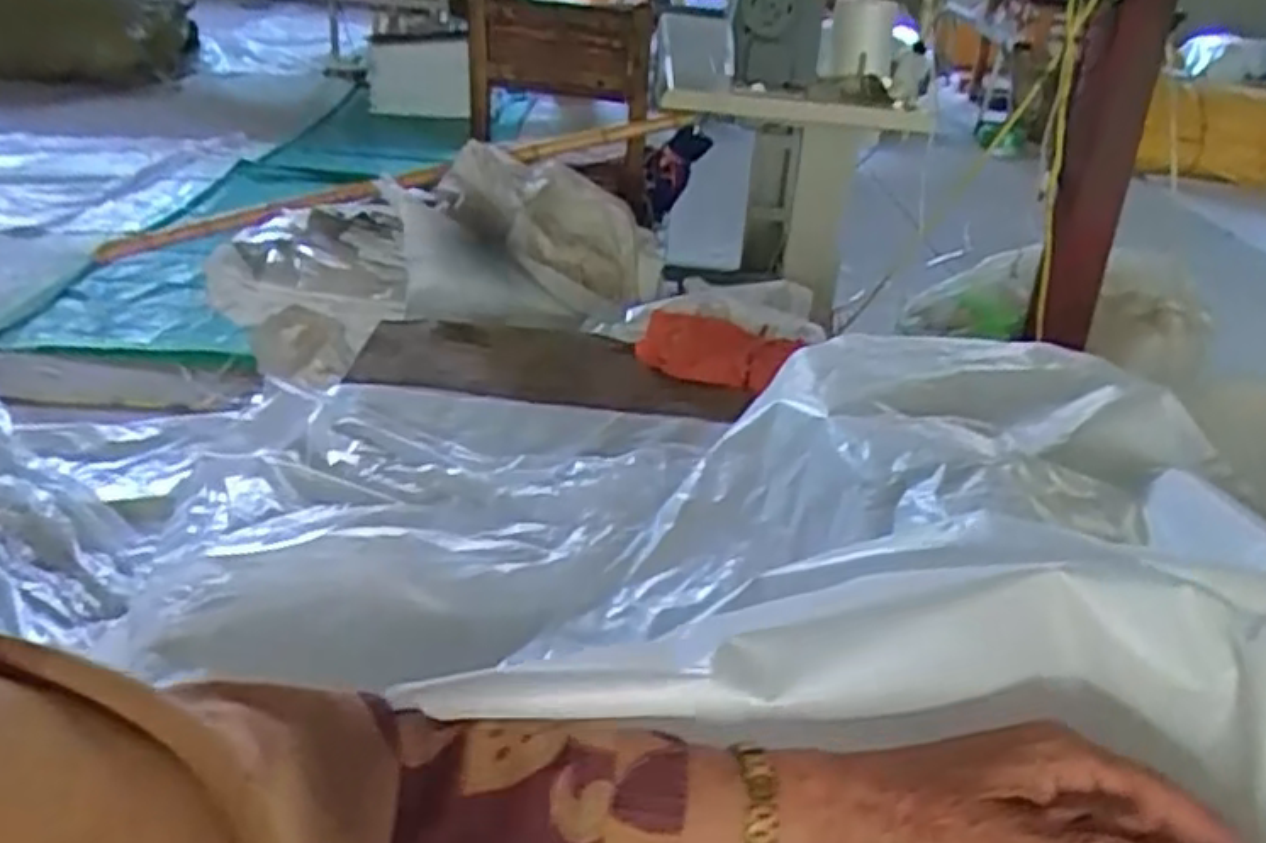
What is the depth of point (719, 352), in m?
1.408
